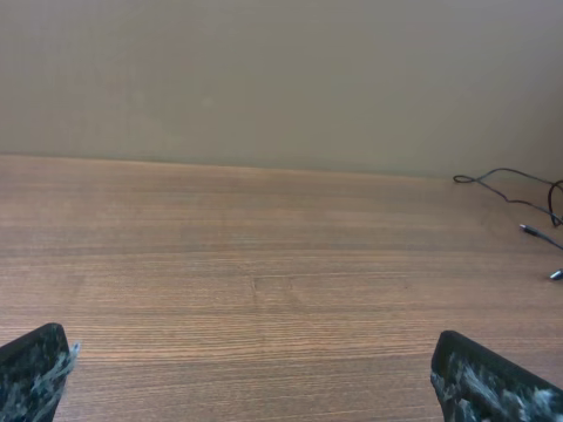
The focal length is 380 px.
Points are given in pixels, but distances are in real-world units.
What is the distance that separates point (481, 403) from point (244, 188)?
0.50 meters

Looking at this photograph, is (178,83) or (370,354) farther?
(178,83)

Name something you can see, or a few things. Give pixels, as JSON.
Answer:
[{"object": "cable", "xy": [557, 219]}]

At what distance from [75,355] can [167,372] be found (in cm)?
7.1

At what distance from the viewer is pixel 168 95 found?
0.56m

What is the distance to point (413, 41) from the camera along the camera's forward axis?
0.59 meters

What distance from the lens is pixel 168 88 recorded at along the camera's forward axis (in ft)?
1.82

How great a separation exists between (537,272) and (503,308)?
11.3 centimetres

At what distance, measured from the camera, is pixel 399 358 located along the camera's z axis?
1.074 feet

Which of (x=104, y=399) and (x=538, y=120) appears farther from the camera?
(x=538, y=120)

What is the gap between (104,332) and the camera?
0.982 feet

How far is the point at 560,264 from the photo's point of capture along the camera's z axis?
0.51 meters

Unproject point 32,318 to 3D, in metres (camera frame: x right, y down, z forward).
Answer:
(-0.206, 0.089, 0.298)

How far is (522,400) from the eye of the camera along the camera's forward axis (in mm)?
68

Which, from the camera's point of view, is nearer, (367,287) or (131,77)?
(367,287)

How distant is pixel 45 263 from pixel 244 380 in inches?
9.05

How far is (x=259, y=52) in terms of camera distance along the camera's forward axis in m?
0.55

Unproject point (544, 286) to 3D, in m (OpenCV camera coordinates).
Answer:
(0.304, 0.088, 0.457)
